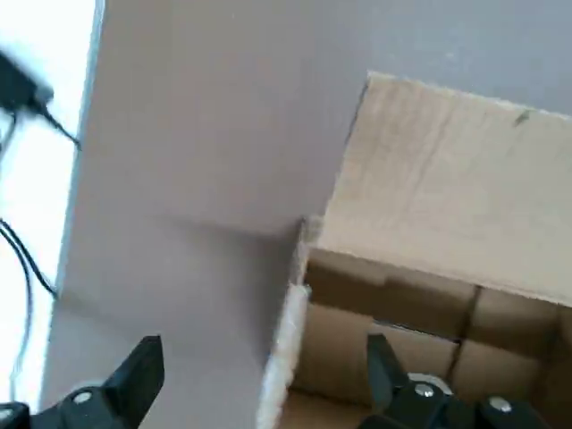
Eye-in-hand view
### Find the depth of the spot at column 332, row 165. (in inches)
16.9 in

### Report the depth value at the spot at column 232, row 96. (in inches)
16.8 in

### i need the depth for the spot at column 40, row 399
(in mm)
481 mm

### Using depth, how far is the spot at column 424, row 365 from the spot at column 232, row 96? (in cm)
42.4 cm

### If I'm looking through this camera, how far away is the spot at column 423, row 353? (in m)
0.449 m

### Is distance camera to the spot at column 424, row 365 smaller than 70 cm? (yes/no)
Yes

